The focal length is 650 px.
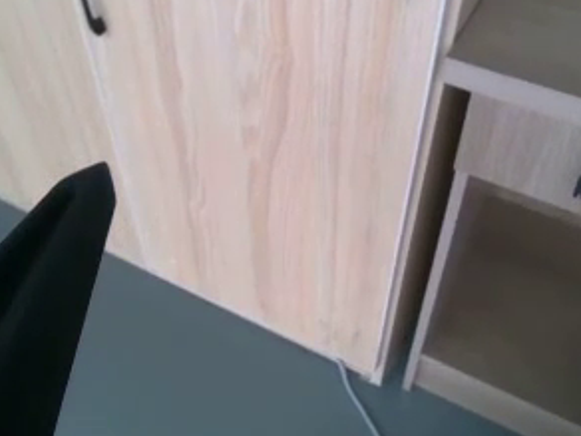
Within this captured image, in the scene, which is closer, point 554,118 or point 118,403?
point 554,118

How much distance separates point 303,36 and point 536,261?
27.41 inches

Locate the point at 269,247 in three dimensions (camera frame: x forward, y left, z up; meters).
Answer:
(0.938, 0.028, -0.044)

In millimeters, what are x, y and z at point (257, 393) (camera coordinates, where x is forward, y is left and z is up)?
(1129, 55, -305)

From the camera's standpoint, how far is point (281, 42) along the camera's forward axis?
66.0 cm

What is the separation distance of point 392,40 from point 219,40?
0.202m

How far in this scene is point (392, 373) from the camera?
3.707 ft

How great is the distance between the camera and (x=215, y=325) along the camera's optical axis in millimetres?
1212

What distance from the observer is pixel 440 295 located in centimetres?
92.9

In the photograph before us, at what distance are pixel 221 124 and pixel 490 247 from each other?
59.5cm

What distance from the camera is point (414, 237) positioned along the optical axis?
805mm

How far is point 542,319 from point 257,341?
0.496 m

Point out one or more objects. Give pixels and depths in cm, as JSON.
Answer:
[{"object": "cabinet doors", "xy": [257, 98], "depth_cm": 73.5}]

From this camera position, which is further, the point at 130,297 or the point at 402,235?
the point at 130,297

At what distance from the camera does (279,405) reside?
1.115 meters

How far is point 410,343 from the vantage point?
3.602 feet

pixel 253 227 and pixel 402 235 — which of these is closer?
pixel 402 235

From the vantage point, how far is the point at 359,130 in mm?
696
